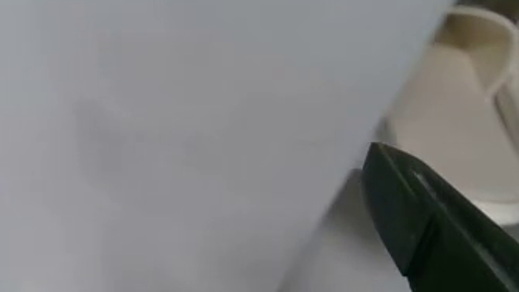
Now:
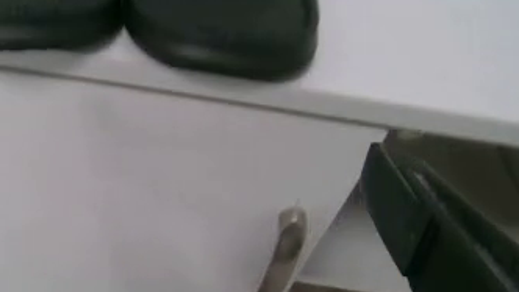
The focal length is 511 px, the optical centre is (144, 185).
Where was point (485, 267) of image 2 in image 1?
on the gripper
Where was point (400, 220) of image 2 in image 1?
on the gripper
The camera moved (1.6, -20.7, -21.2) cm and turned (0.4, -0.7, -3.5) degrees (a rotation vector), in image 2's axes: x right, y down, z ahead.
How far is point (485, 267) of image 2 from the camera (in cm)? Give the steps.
Match in image 1: it moves with the camera, so can't triangulate
Depth ≈ 8.5 cm
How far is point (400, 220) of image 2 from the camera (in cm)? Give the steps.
Match in image 1: it moves with the camera, so can't triangulate
Depth ≈ 11.0 cm
